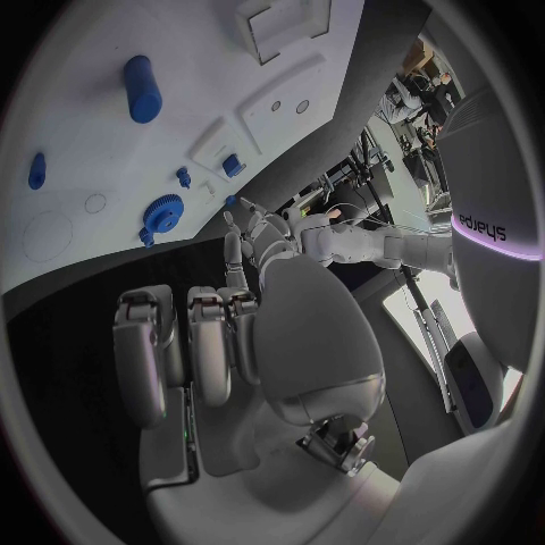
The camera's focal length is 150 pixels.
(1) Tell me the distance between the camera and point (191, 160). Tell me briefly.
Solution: Around 14.8 cm.
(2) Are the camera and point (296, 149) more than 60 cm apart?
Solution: no
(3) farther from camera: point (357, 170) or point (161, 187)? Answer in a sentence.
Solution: That would be point (357, 170).
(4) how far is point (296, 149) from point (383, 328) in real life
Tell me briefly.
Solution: Just about 248.8 cm.
